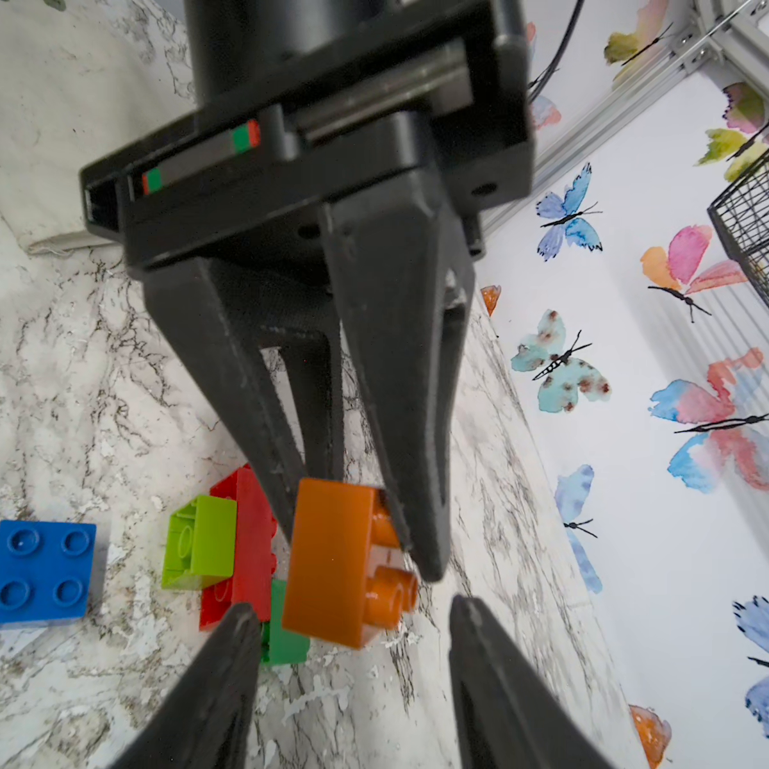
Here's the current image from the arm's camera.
To open up space between the gripper and the blue brick @ (37, 583), which way should the gripper move sideways?
(a) left
(b) right
b
Horizontally, relative to the lime green brick @ (199, 551), is the blue brick @ (37, 583) left or right in the picture?
(a) left
(b) right
a
From the camera's point of view, does the orange brick @ (353, 591) need to move closer or farther to get to the blue brick @ (37, 583)?
(a) closer
(b) farther
b
Find the orange brick @ (353, 591) in the image. Is the blue brick @ (37, 583) to the right or left of it?
(a) left
(b) right
a
Does moving the lime green brick @ (199, 551) to where the orange brick @ (353, 591) is mean moving it farther from the camera or closer to the camera?
(a) farther
(b) closer
b
